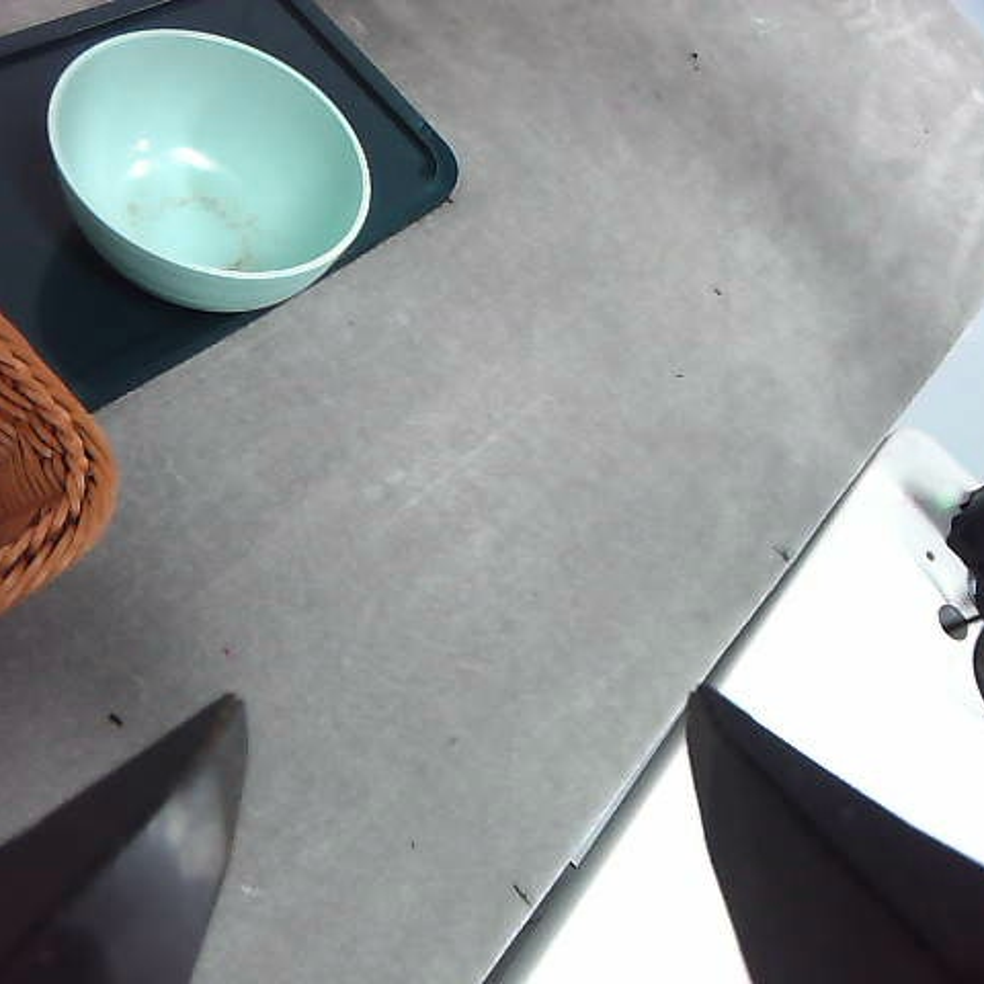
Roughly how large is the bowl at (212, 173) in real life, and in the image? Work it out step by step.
True size ~ 12.5 cm
Edges: (76, 57), (325, 271)
Size in the image = sqrt((325 - 76)**2 + (271 - 57)**2) = 328 px
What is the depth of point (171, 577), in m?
0.344
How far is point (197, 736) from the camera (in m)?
0.107
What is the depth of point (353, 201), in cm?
38.4
